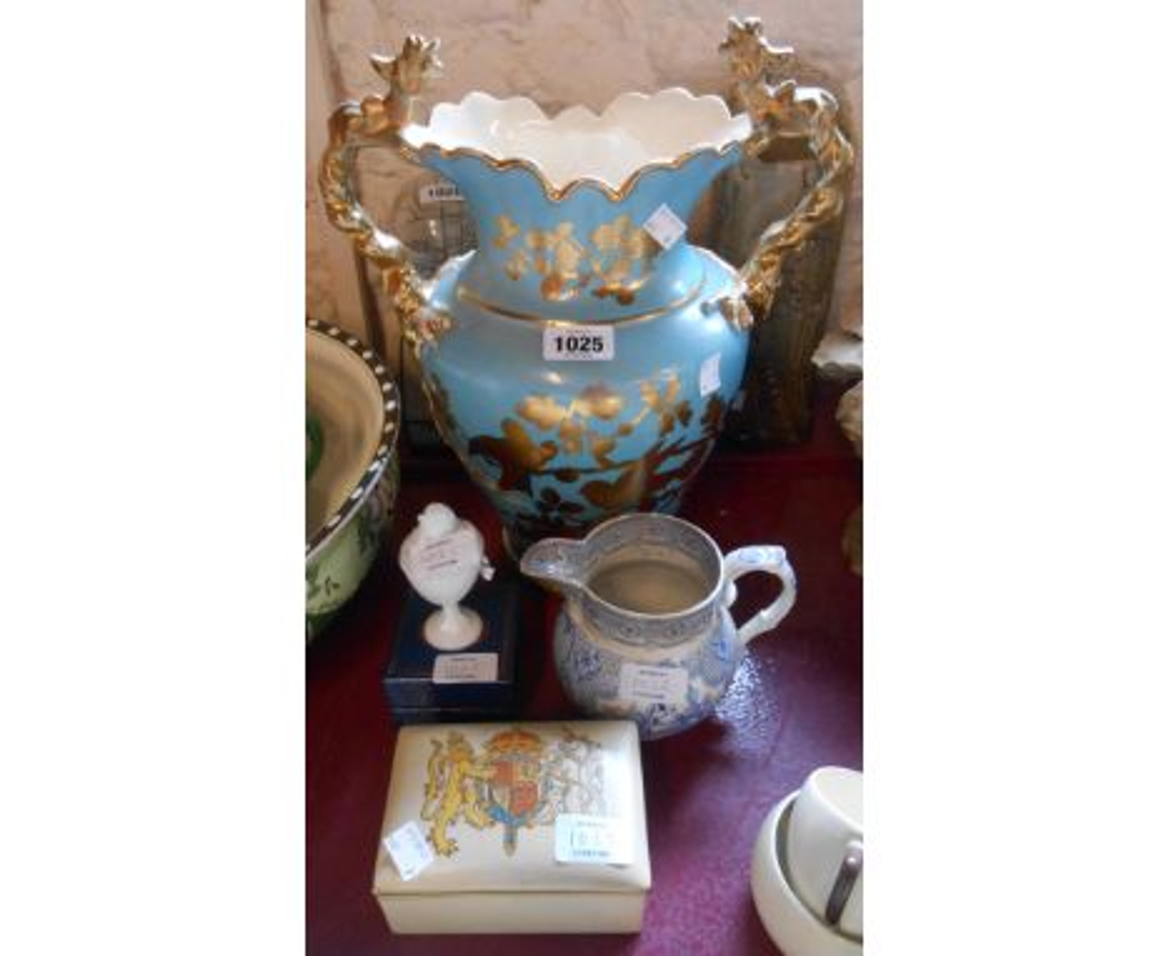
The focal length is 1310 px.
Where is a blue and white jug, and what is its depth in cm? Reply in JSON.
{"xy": [651, 619], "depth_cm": 69.0}
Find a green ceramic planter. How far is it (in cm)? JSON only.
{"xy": [346, 466], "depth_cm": 87.3}
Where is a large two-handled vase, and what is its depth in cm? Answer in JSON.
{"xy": [581, 276], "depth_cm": 72.4}
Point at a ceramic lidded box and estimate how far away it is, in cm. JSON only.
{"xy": [514, 829], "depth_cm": 65.6}
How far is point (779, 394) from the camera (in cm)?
96.8
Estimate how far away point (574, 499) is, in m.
0.79
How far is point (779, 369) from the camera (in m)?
0.96
